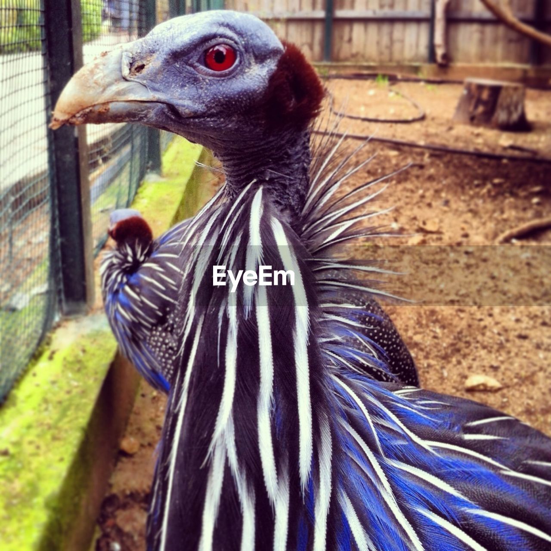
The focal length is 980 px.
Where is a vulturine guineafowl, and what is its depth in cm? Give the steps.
Position in the image: (143, 293)
Endpoints: (131, 208), (155, 387)
Apparent size = sqrt((155 - 131)**2 + (387 - 208)**2) = 181 px
True size ~ 22.4 cm
Distance = focal length * true size / apparent size = 980 * 22.4 / 181 = 121.3 cm
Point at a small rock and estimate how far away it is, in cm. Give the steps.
Position in the image: (482, 383)
Endpoints: (465, 382), (503, 385)
Apparent size = sqrt((503 - 465)**2 + (385 - 382)**2) = 38 px
True size ~ 5.3 cm
Distance = focal length * true size / apparent size = 980 * 5.3 / 38 = 136.7 cm
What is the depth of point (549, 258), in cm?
178.1
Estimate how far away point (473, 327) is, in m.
1.544
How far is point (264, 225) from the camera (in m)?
0.785
